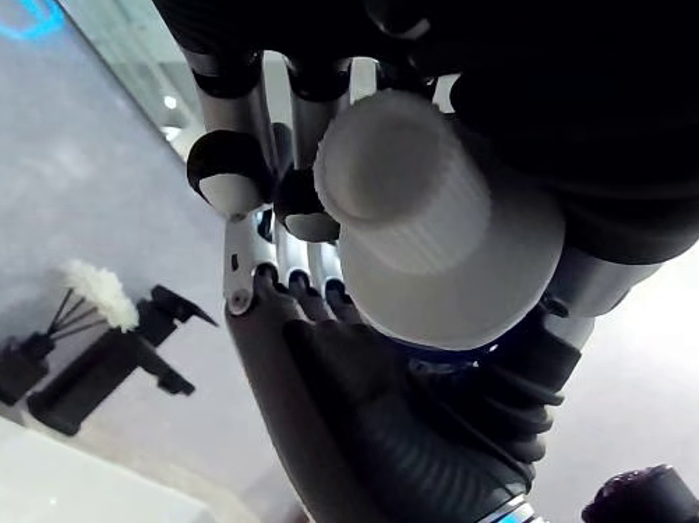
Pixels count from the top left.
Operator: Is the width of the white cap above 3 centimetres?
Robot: yep
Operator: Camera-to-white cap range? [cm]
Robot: roughly 7.8 centimetres
